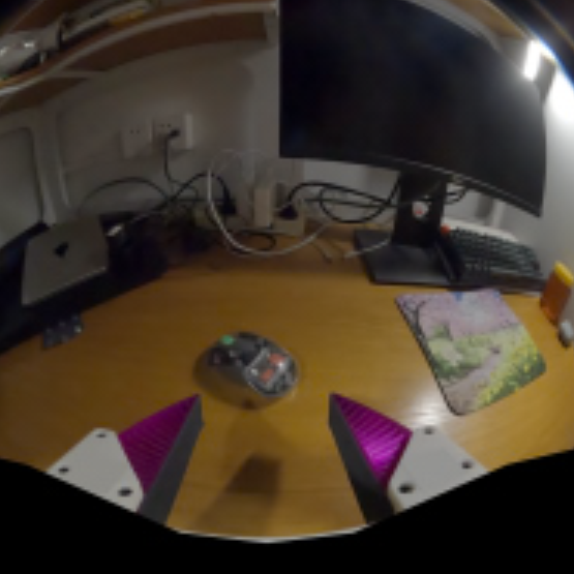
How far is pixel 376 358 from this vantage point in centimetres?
30.2

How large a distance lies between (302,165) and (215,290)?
34.5 centimetres

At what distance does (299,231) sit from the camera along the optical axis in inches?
21.36

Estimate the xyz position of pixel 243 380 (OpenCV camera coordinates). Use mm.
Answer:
(-40, 88, 245)

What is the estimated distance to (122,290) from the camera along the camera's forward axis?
1.185 ft

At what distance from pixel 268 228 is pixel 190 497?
1.570 feet

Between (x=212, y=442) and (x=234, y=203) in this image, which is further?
(x=234, y=203)

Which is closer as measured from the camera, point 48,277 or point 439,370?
point 439,370

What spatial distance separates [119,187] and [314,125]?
0.546 metres

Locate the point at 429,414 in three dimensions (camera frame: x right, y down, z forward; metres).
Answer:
(0.156, 0.133, 0.238)

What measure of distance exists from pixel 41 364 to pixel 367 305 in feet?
1.552

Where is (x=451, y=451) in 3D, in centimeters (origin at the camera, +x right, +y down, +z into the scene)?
(6.7, 6.4, 7.7)

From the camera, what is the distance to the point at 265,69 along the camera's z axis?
43.9cm

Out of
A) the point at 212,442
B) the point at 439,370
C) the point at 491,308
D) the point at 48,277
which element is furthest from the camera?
the point at 491,308

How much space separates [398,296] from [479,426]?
0.237m

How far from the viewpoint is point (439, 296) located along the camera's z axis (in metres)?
0.402

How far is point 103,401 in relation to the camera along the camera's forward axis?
0.222 m

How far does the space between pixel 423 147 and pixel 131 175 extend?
25.29 inches

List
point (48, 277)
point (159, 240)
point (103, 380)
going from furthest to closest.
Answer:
point (159, 240) → point (48, 277) → point (103, 380)

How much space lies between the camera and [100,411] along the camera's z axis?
0.212m

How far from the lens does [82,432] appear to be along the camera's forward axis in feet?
0.608

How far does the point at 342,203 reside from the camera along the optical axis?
1.757ft

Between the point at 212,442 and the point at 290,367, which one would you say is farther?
the point at 290,367
